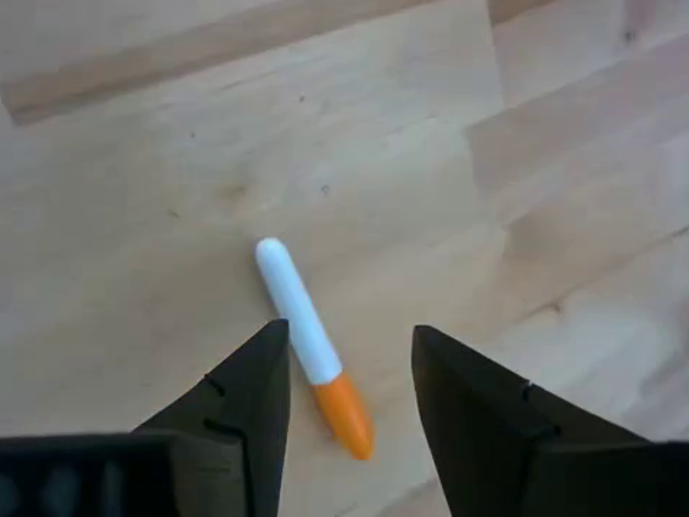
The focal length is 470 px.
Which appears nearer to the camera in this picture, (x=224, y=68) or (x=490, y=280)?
(x=224, y=68)

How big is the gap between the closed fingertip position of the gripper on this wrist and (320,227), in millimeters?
55

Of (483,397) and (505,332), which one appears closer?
(483,397)

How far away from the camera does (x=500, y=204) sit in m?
0.188

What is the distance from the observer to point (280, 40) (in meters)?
0.137

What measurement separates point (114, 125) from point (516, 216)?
151 millimetres

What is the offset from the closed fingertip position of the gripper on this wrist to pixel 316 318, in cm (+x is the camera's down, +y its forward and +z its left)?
(0.0, 4.7, 1.3)

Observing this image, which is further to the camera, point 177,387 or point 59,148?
point 177,387

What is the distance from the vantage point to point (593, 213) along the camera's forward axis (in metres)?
0.215

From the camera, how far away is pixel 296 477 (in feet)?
0.550

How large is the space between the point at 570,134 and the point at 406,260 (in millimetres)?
92

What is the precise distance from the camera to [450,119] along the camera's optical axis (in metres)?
0.170

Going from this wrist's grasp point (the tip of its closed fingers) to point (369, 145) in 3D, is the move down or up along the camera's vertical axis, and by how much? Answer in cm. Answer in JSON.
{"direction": "up", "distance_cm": 5.8}

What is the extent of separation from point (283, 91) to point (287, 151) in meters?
0.018

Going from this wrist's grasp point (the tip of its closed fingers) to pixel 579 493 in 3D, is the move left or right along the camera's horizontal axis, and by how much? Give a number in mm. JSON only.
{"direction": "right", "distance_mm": 23}

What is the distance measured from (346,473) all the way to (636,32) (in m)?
0.219

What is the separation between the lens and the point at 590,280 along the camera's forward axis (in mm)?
223

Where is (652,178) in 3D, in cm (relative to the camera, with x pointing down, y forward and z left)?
(-3.8, 23.0, -14.6)

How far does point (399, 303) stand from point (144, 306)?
0.090 m

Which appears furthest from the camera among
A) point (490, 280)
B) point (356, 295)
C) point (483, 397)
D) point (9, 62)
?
point (490, 280)

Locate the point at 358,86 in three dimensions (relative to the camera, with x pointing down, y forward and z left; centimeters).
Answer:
(-5.5, 15.1, -0.4)

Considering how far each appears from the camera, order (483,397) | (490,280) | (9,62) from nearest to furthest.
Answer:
(483,397)
(9,62)
(490,280)

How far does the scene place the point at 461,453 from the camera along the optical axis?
81 mm

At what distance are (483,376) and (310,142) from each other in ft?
0.310

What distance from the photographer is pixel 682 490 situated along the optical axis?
1.58 inches

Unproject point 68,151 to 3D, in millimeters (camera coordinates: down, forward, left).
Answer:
(-28, 116, 72)

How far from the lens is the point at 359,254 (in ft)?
0.535
